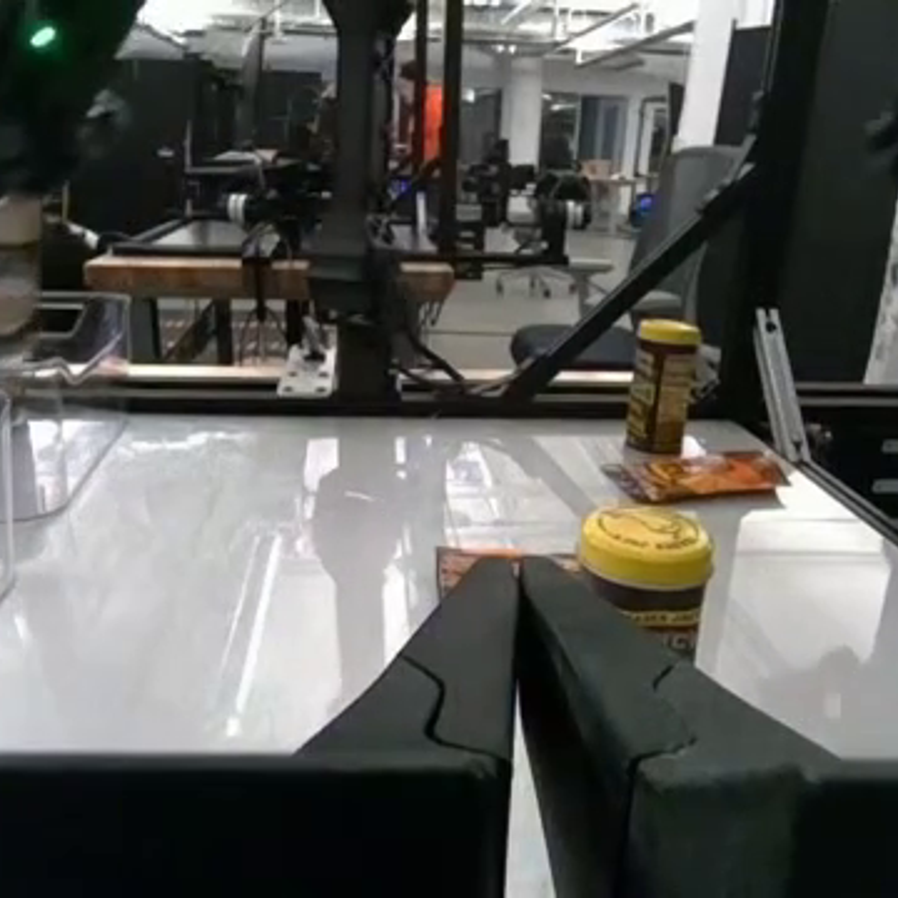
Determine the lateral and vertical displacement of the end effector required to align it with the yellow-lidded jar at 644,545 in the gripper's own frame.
5.9 cm to the right; 7.1 cm down.
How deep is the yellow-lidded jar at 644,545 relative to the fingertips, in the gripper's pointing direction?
16.0 cm.
